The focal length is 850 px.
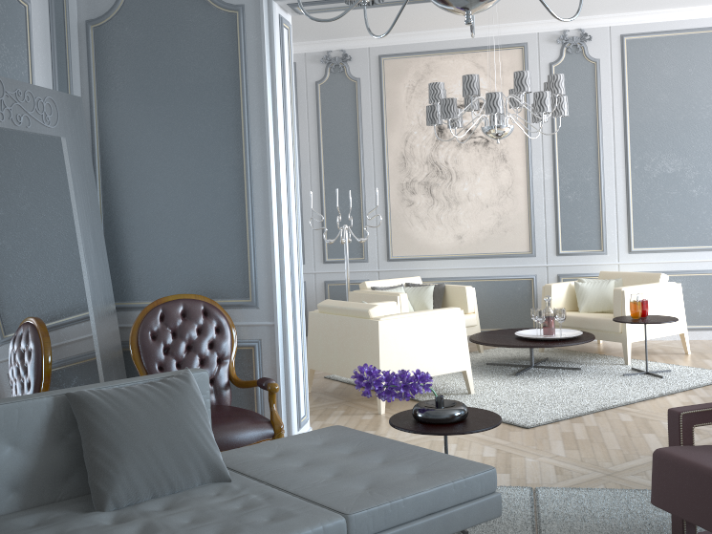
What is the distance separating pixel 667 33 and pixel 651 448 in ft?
13.9

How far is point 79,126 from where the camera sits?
13.1ft

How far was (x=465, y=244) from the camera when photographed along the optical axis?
7.47m

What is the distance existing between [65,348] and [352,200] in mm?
4296

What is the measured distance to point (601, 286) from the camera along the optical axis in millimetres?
6724

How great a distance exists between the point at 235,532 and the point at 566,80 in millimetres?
5936

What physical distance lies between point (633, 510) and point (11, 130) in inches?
113

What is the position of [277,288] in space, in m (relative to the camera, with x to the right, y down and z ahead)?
(-0.37, 0.10, 4.03)

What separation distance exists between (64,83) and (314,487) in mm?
2480

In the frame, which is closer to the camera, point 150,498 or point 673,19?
point 150,498

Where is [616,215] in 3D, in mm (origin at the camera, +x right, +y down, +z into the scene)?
(2207, -439, 7228)

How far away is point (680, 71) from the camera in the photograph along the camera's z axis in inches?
278

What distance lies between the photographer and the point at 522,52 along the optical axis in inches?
287

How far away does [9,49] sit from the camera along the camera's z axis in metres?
3.54

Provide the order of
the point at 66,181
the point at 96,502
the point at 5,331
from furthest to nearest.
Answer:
the point at 66,181 → the point at 5,331 → the point at 96,502

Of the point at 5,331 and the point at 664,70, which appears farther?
the point at 664,70

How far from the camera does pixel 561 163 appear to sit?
7.28 m

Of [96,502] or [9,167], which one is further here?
[9,167]

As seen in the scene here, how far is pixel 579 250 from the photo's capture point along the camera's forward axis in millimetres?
7296

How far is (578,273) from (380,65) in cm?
251

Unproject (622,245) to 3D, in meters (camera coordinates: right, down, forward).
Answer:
(2.25, -0.19, 7.23)

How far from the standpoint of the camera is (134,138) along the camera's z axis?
4.11 metres

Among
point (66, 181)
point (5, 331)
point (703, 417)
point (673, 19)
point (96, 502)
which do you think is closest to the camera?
point (96, 502)
